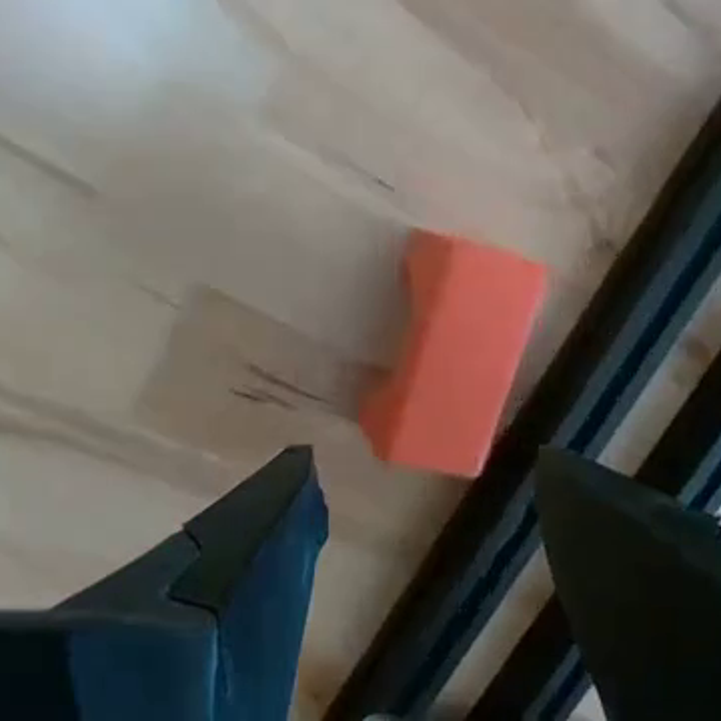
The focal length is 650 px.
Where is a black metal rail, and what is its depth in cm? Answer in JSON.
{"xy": [615, 357], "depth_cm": 19.7}
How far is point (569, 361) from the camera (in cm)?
20.6
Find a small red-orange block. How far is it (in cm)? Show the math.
Location: (451, 353)
Endpoints: (419, 467), (483, 245)
Span in the image = √((483 − 419)² + (467 − 245)²) = 231 px
True span ≈ 6.1 cm
Depth = focal length × true span / span in the image = 650 × 6.1 / 231 = 17.2 cm
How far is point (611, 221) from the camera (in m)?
0.20
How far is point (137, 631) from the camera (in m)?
0.04
